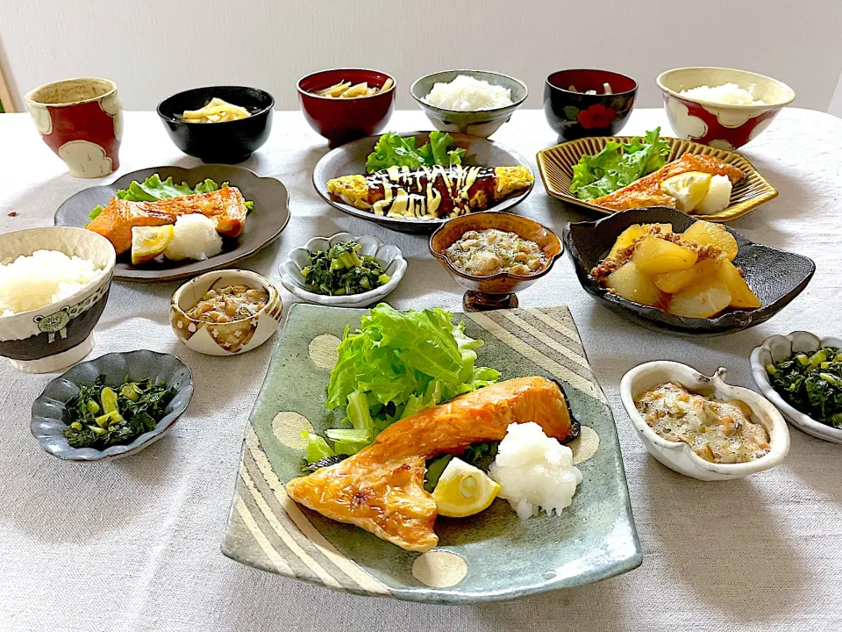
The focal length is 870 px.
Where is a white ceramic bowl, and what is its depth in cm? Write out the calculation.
Location: (720, 391)
Endpoints: (620, 384), (783, 456)
Span in pixels = √((783 - 620)² + (456 - 384)²) = 178 px
Actual span ≈ 10.7 cm
Depth = focal length × actual span / span in pixels = 870 × 10.7 / 178 = 52.3 cm
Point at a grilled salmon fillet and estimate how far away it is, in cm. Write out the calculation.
Location: (405, 454)
Endpoints: (324, 514), (555, 385)
Span in pixels = √((555 - 324)² + (514 - 385)²) = 265 px
Actual span ≈ 15.4 cm
Depth = focal length × actual span / span in pixels = 870 × 15.4 / 265 = 50.6 cm
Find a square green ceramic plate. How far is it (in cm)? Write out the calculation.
Location: (464, 543)
Endpoints: (239, 470), (625, 491)
Span in pixels = √((625 - 239)² + (491 - 470)²) = 387 px
Actual span ≈ 21.3 cm
Depth = focal length × actual span / span in pixels = 870 × 21.3 / 387 = 47.9 cm
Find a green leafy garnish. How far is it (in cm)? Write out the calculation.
Location: (398, 373)
Endpoints: (309, 436), (463, 329)
Span in pixels = √((463 - 309)² + (436 - 329)²) = 188 px
Actual span ≈ 11.8 cm
Depth = focal length × actual span / span in pixels = 870 × 11.8 / 188 = 54.6 cm
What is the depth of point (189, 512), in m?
0.519
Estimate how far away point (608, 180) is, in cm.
83.7
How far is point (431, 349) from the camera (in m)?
0.546
